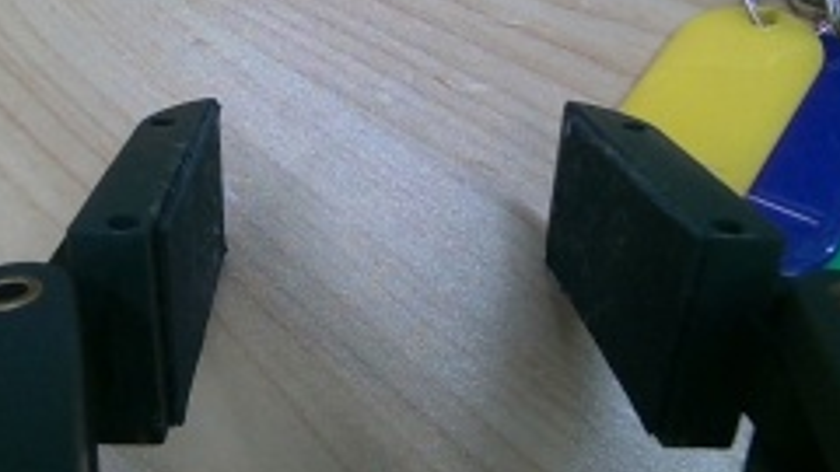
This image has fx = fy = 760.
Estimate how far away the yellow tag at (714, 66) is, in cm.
11.4
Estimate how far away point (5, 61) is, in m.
0.125
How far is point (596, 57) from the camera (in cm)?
12.5
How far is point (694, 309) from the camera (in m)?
0.067
